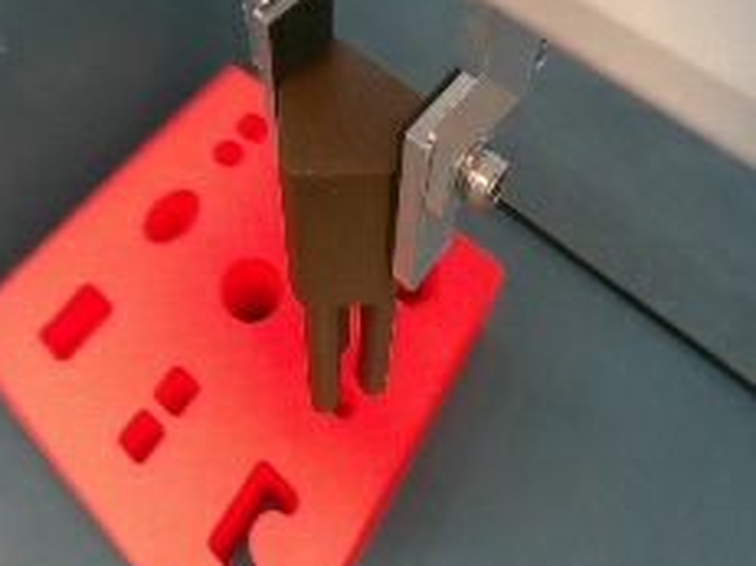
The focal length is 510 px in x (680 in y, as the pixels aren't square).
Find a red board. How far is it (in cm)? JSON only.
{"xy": [148, 348], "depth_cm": 28.4}
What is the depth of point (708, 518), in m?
0.31
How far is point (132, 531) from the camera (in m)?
0.24
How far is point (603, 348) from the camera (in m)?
0.35
